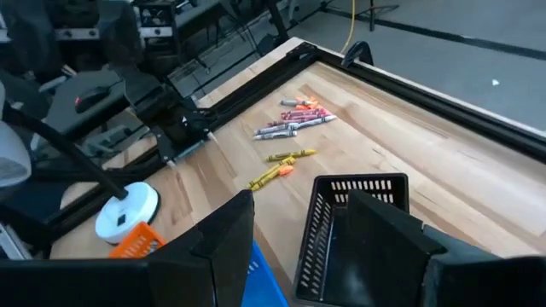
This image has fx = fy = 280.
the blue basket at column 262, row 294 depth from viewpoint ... 34.3 centimetres.
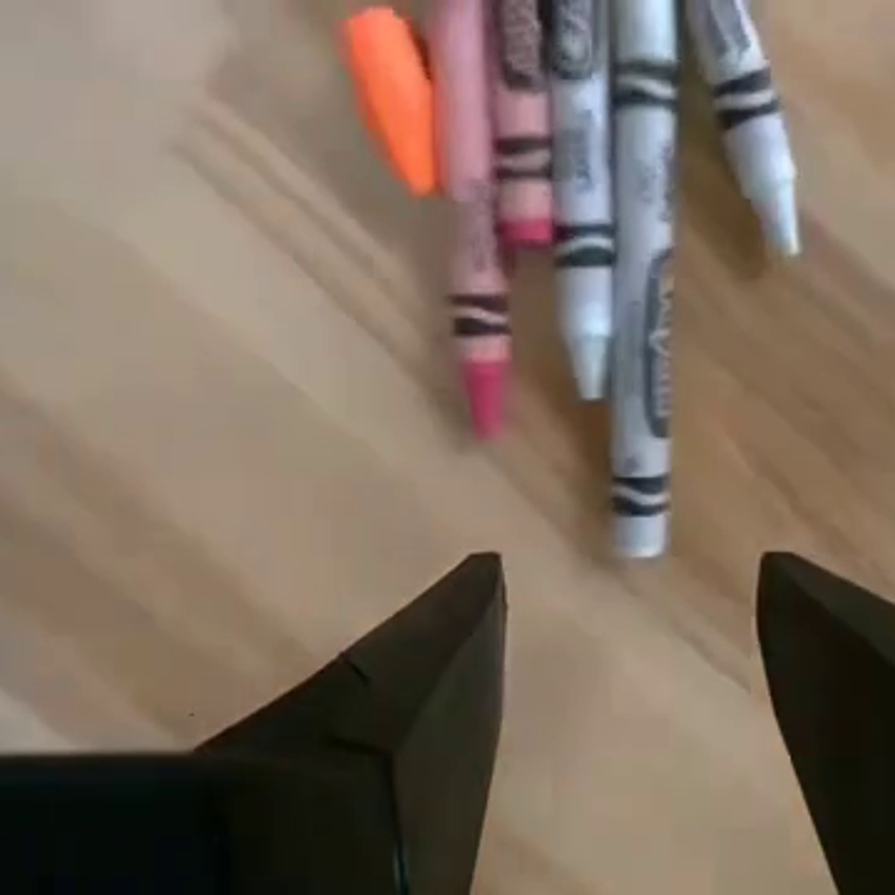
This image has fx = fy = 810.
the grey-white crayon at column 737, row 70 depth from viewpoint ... 11.6 centimetres.
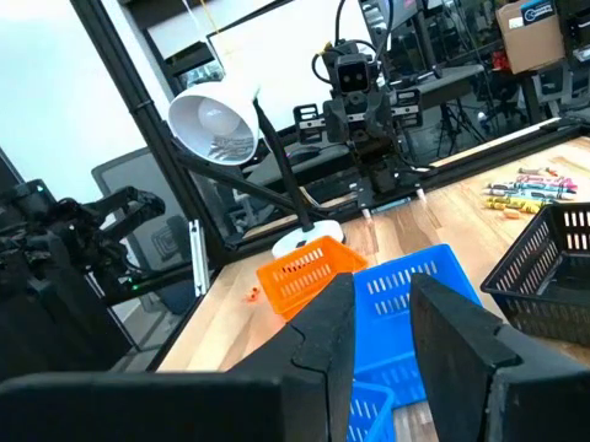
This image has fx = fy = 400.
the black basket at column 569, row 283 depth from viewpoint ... 37.2 centimetres.
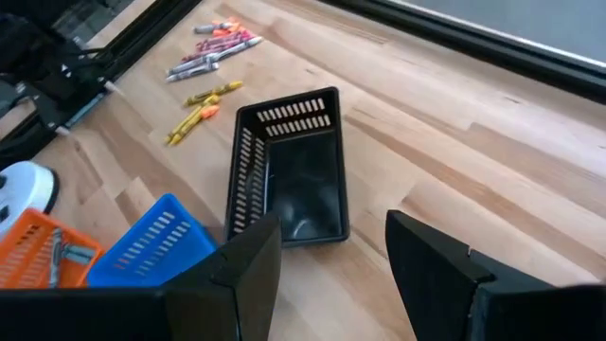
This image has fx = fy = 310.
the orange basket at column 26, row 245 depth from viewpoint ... 36.7 centimetres.
